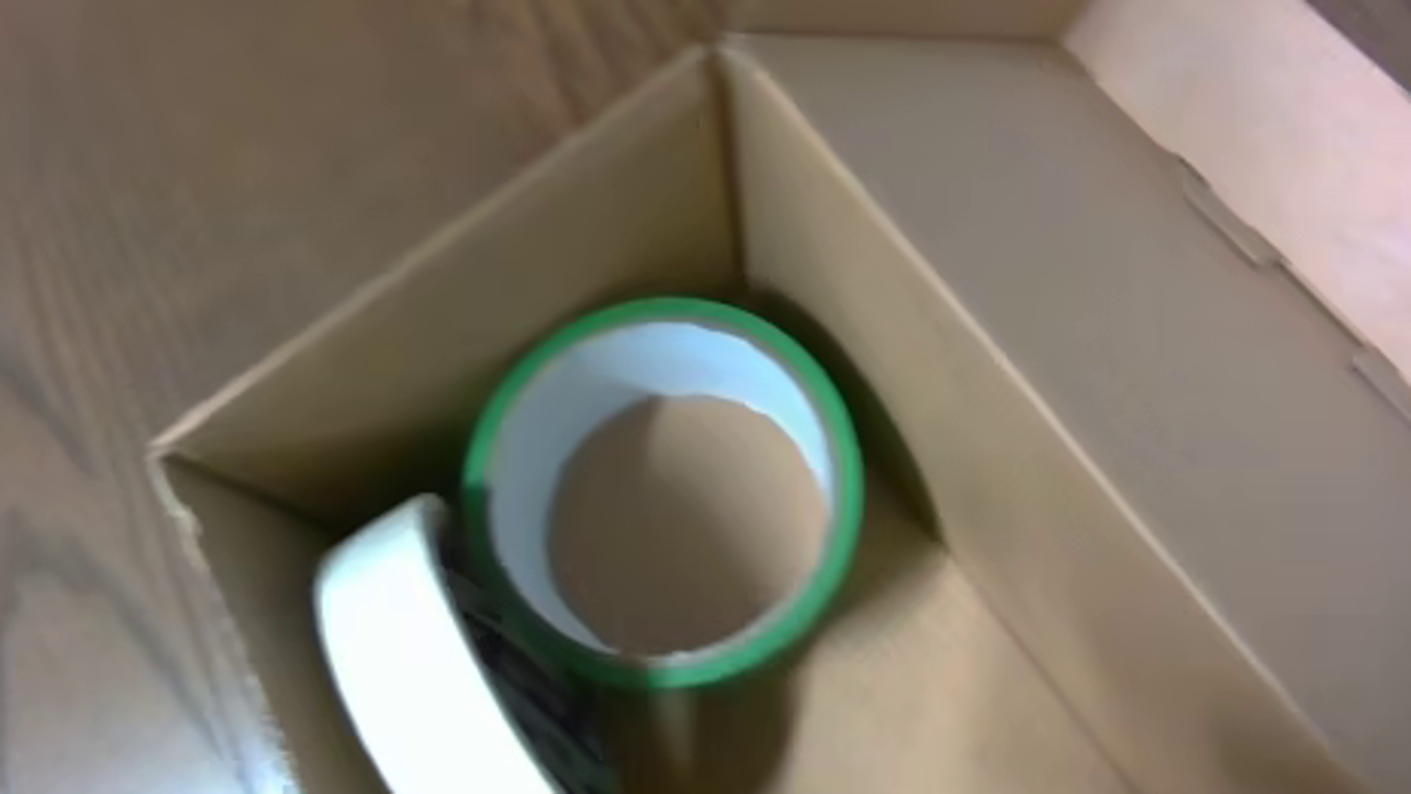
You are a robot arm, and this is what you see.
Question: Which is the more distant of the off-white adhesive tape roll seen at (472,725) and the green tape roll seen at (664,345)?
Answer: The green tape roll

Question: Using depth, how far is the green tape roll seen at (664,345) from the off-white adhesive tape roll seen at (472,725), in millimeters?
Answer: Around 109 millimeters

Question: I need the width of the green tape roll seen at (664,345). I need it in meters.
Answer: Around 0.088 meters

